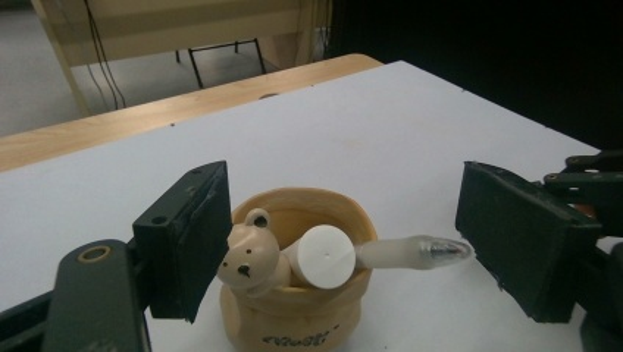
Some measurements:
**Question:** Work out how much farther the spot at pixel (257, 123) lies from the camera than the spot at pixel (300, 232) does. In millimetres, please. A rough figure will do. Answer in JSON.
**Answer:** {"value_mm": 175}

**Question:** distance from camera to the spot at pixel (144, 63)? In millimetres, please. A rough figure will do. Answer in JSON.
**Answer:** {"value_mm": 2022}

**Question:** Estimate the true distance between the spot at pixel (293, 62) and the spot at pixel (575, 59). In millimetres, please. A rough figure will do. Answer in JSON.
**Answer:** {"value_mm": 1383}

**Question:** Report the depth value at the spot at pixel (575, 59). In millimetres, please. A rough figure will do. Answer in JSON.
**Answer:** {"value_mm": 806}

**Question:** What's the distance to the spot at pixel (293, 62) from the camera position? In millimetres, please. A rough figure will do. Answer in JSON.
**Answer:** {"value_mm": 1884}

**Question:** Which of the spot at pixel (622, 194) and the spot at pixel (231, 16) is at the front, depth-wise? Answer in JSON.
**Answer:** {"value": "spot at pixel (622, 194)"}

